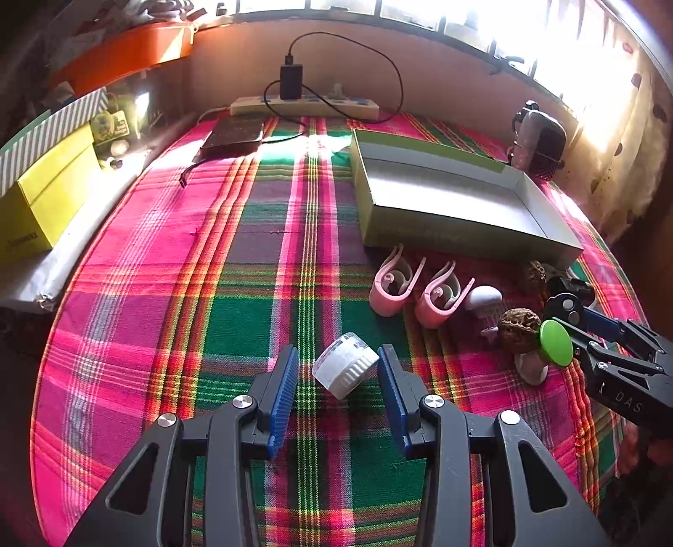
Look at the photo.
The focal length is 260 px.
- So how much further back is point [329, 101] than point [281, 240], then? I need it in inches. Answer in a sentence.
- Point [329, 101] sits 7.2 inches further back.
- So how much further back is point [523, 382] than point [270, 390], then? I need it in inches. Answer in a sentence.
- Point [523, 382] sits 1.7 inches further back.
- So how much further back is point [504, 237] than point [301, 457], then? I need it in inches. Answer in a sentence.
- Point [504, 237] sits 2.7 inches further back.
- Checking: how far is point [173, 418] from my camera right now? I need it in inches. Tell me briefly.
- Somewhere near 2.5 inches.
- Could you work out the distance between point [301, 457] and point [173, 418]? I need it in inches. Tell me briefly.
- About 2.4 inches.
